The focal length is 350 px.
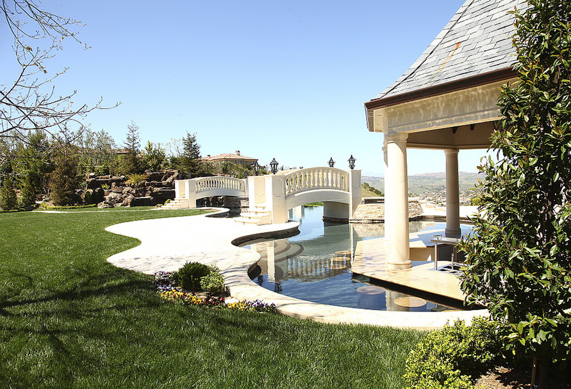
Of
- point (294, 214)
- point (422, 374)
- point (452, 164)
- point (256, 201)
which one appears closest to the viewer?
point (422, 374)

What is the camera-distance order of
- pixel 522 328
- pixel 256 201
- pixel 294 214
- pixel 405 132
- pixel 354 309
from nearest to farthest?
pixel 522 328
pixel 354 309
pixel 405 132
pixel 256 201
pixel 294 214

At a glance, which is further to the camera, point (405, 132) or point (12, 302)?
point (405, 132)

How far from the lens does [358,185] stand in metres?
20.6

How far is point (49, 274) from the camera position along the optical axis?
682 cm

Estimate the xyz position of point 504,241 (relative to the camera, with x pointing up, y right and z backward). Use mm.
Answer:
(-359, 1670, -2676)

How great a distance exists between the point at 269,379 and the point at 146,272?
201 inches

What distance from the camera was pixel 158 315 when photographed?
15.6 feet

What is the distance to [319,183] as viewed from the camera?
1948 cm

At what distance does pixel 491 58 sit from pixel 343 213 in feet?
51.6

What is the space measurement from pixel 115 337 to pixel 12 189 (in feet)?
101

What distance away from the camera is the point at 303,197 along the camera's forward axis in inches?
734

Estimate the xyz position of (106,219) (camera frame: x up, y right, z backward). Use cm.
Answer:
(-131, -952, -1870)

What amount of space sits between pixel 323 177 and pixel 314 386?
17.0 m

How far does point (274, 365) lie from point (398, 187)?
4.84m

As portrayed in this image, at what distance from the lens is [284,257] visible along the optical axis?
10.5m

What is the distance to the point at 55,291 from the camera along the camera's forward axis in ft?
18.8

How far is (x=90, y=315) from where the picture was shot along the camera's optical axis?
4.68 meters

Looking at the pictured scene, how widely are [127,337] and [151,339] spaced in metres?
0.29

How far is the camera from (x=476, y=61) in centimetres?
567

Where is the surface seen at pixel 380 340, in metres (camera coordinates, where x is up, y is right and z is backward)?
(-1.67, 1.10, -4.03)

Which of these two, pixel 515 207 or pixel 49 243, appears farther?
pixel 49 243

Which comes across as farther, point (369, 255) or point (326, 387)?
point (369, 255)
